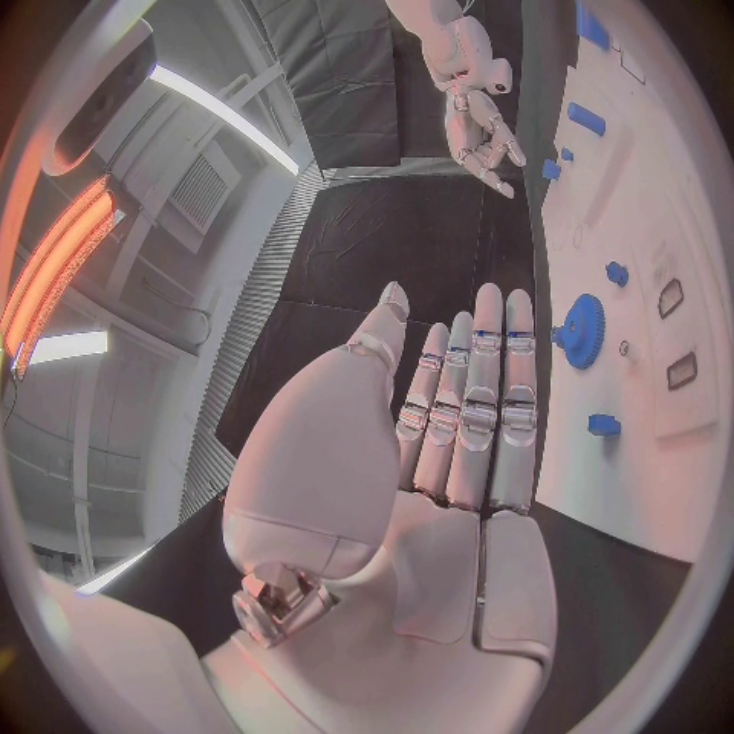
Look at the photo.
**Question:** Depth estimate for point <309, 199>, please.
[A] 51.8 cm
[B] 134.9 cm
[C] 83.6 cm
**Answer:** [B] 134.9 cm

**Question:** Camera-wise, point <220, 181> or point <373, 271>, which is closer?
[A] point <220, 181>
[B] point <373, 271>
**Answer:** [B] point <373, 271>

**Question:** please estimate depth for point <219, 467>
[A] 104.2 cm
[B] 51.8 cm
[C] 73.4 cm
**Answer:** [A] 104.2 cm

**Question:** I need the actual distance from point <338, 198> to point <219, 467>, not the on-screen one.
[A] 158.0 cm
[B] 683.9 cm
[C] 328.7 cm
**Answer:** [A] 158.0 cm

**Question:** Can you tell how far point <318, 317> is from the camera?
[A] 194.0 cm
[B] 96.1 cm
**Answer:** [B] 96.1 cm

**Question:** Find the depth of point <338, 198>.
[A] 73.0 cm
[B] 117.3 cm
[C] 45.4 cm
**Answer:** [B] 117.3 cm

